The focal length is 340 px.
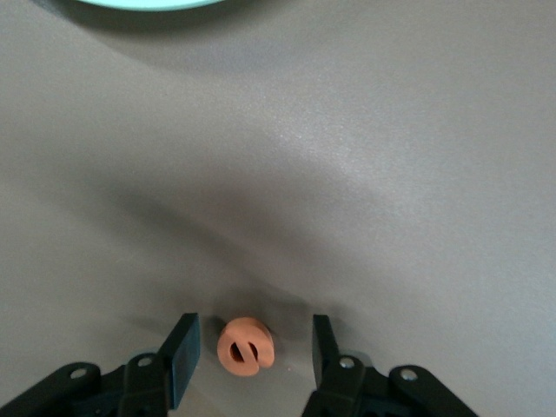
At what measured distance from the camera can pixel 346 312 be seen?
16.2 centimetres

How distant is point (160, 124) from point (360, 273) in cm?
11.5

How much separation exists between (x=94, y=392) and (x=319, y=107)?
0.137 m

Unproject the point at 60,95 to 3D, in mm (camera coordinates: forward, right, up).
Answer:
(151, -100, 52)

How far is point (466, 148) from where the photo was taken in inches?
6.05

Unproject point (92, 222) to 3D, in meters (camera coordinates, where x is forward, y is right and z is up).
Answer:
(0.156, -0.088, -0.006)

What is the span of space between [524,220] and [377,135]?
0.081 meters

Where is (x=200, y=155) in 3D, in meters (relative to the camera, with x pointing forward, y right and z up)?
(0.154, -0.037, 0.025)

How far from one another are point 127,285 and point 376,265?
0.391 ft

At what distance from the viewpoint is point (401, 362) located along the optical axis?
0.539 feet

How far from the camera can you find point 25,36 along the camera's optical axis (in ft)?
0.486

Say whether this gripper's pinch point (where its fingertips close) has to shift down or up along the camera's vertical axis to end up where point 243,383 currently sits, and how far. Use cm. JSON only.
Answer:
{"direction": "down", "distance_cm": 2.6}

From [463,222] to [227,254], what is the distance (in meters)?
0.112

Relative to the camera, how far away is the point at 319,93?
0.151m

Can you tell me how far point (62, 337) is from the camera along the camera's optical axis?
0.533ft

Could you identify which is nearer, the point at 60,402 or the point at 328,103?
the point at 60,402

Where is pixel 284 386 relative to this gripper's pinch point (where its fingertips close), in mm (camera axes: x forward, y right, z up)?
(2, 13, -28)

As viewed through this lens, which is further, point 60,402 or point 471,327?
point 471,327

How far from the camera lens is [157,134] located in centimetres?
15.3

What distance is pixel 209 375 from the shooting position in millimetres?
165

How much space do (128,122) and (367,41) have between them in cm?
11.4

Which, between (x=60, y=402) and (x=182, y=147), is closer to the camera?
(x=60, y=402)

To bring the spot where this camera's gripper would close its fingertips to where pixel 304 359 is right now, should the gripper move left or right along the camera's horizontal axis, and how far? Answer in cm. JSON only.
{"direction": "right", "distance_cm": 2.3}

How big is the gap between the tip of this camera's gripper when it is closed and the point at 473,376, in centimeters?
10.9

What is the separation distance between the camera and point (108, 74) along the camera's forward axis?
0.492 feet
